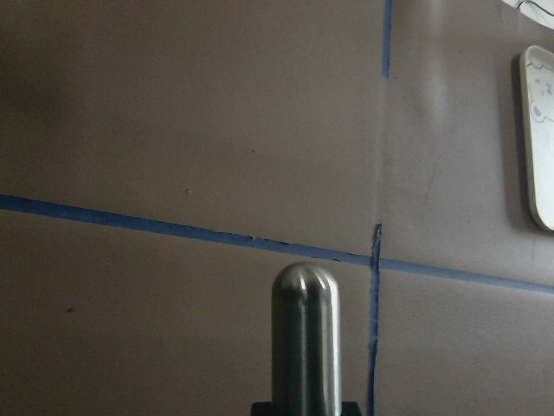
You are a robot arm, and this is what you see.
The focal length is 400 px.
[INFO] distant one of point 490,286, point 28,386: point 490,286
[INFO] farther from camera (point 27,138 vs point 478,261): point 478,261
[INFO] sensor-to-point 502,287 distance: 47.9 centimetres
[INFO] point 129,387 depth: 28.7 centimetres
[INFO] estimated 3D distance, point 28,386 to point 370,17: 45.7 centimetres
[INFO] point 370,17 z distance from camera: 44.1 centimetres
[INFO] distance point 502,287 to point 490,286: 2.2 centimetres
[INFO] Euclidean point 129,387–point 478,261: 38.9 centimetres
